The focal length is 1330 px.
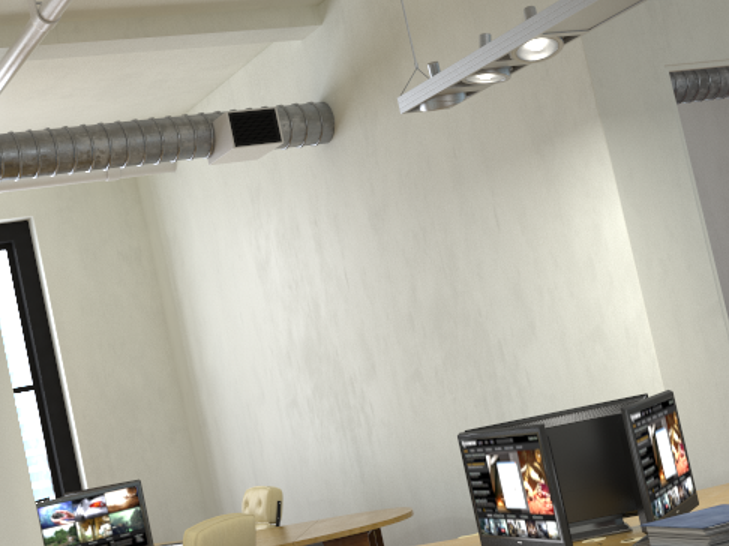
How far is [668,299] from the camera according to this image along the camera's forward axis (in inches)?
297

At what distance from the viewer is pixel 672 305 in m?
7.54

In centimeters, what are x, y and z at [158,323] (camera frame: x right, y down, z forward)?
(-211, 51, 1341)

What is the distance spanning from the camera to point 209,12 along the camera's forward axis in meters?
9.52

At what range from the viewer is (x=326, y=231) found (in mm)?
10350

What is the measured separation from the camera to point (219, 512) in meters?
13.0

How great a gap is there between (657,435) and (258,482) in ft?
23.4

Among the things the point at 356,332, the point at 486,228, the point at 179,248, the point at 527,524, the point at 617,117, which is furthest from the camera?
the point at 179,248

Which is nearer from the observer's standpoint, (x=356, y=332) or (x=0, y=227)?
(x=356, y=332)

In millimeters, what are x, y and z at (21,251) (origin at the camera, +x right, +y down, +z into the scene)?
(-3422, -219, 13041)

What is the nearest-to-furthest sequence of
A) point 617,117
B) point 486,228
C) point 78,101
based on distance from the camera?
1. point 617,117
2. point 486,228
3. point 78,101

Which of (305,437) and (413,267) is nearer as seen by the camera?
(413,267)

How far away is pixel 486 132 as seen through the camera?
8.44 m

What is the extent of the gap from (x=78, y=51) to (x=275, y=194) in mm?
2363

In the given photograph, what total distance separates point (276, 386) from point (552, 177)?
4264 mm

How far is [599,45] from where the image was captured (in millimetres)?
7632

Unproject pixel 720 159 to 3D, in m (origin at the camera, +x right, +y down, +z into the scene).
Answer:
(3.39, -1.08, 13.17)

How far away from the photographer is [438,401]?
9318 mm

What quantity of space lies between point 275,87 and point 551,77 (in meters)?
3.42

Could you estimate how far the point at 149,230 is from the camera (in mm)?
13485

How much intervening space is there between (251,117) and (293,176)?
4.21 feet

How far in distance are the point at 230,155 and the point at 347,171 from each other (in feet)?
3.14

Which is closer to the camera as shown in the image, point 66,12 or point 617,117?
point 617,117
